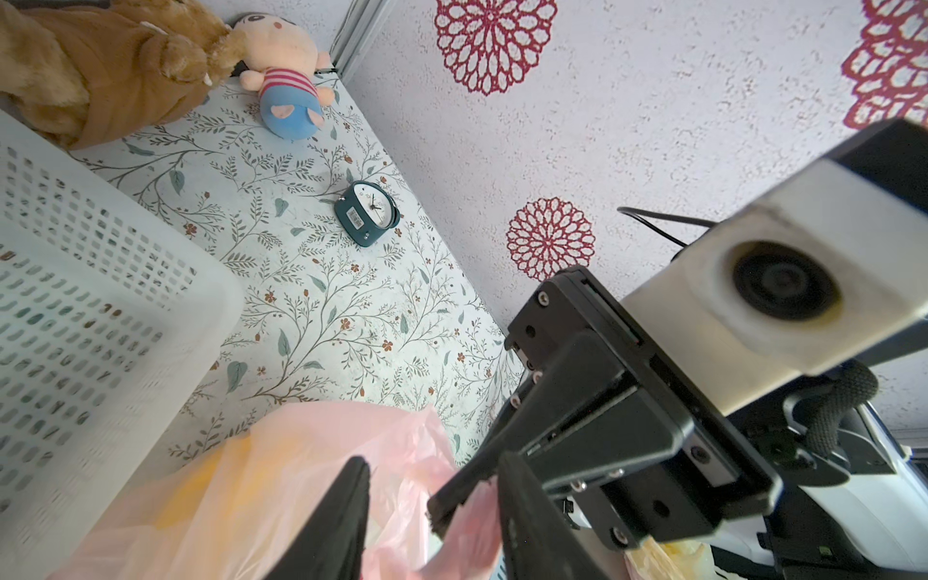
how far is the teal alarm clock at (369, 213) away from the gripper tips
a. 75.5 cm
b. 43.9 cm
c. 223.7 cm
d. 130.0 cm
b.
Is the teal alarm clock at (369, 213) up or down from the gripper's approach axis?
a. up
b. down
b.
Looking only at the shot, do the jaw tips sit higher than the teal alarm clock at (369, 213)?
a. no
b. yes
a.
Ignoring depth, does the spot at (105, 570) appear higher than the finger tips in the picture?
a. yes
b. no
b.
